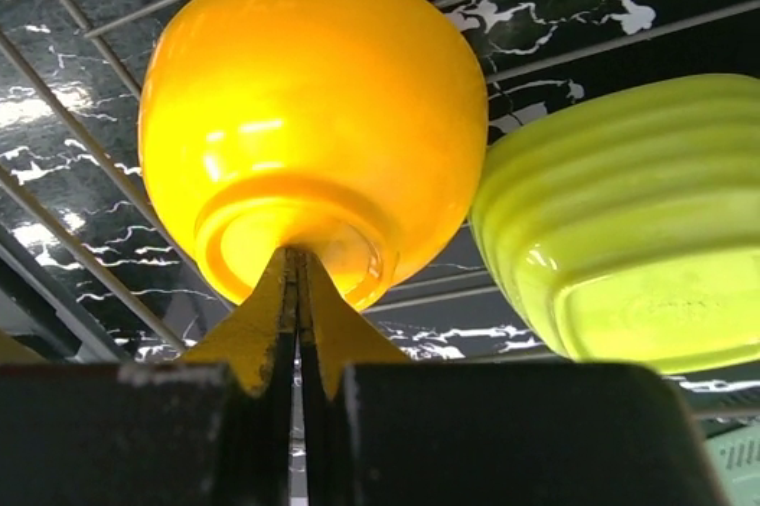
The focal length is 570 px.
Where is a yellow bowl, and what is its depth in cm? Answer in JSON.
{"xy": [313, 117], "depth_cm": 13.3}
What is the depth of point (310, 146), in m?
0.14
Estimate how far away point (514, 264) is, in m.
0.18
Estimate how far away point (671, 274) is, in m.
0.15
